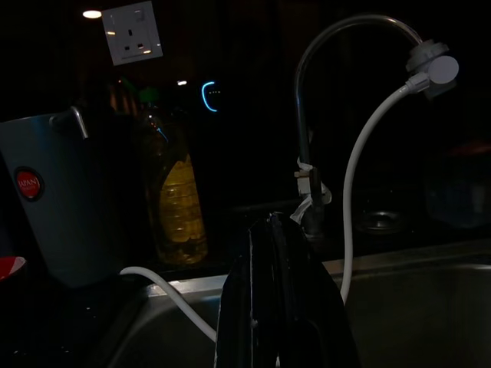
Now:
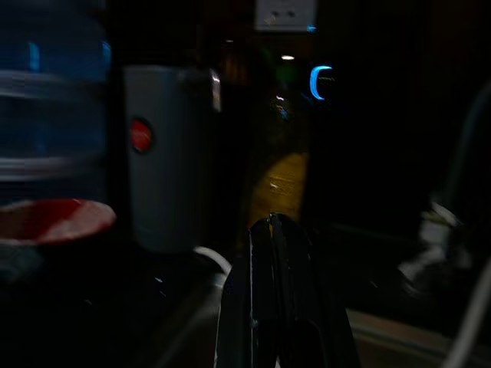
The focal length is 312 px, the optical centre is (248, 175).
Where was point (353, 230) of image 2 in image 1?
[253, 208]
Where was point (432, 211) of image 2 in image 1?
[300, 169]
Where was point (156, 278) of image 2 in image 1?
[87, 308]
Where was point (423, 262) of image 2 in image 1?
[303, 210]
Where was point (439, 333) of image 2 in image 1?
[331, 259]
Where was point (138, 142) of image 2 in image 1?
[28, 191]
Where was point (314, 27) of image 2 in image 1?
[162, 52]
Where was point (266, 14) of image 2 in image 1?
[120, 50]
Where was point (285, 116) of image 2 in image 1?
[160, 130]
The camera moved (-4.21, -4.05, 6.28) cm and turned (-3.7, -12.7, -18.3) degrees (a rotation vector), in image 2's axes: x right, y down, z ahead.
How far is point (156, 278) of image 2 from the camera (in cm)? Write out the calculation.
In image 1: (87, 308)
Lens distortion: small
Corrected for the turn = (87, 308) rotated by (3.7, 12.7, 18.3) degrees = (142, 234)
Shift in y = 234 - 278 = -44 px
Pixels from centre = 234 - 175 = 59 px
Depth = (focal length * move down - pixels from centre * move ahead) / shift = (312 * (-4.05) - 59 * 6.28) / (-44) = (-1263.6 - 370.52) / (-44) = -1634.12 / (-44) = 37.1 cm
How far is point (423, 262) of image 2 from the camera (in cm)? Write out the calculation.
In image 1: (303, 210)
Lens distortion: small
Corrected for the turn = (303, 210) rotated by (3.7, 12.7, 18.3) degrees = (365, 219)
Shift in x = 365 - 423 = -58 px
Pixels from centre = 365 - 248 = 117 px
Depth = (focal length * move right - pixels from centre * move ahead) / shift = (312 * (-4.21) - 117 * 6.28) / (-58) = (-1313.52 - 734.76) / (-58) = -2048.28 / (-58) = 35.3 cm
